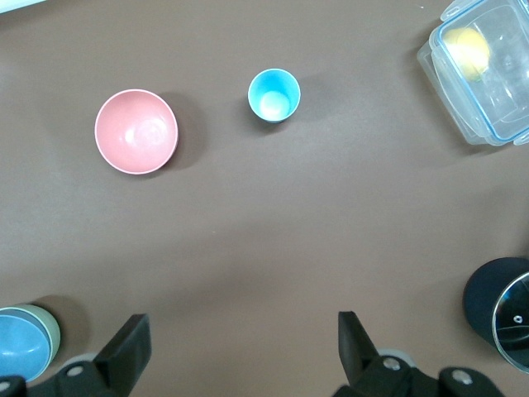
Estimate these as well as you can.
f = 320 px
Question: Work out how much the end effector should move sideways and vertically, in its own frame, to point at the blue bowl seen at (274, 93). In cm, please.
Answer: right: 2.8 cm, up: 19.3 cm

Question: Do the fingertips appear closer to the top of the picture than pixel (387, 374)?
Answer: yes

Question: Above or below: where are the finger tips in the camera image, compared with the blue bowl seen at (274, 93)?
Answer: below

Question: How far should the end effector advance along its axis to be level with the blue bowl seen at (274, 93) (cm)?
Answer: roughly 39.0 cm

